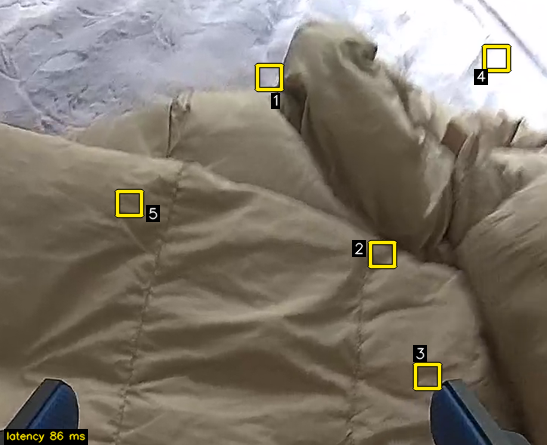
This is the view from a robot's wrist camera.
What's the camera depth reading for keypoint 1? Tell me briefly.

The depth at keypoint 1 is 32.7 centimeters.

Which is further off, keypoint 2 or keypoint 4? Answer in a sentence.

Ranking keypoint 2 and keypoint 4 by depth, the farther comes out as keypoint 4.

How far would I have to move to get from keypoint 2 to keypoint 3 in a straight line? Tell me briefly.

Keypoint 2 and keypoint 3 sit about 6.4 centimeters from each other.

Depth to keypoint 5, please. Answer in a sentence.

Seen from the camera, keypoint 5 lies at a depth of 18.2 centimeters.

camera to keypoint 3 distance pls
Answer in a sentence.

From the viewpoint of this photo, keypoint 3 is 20.8 centimeters away.

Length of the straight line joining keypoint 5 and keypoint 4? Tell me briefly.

Going straight from keypoint 5 to keypoint 4 covers 51.5 centimeters.

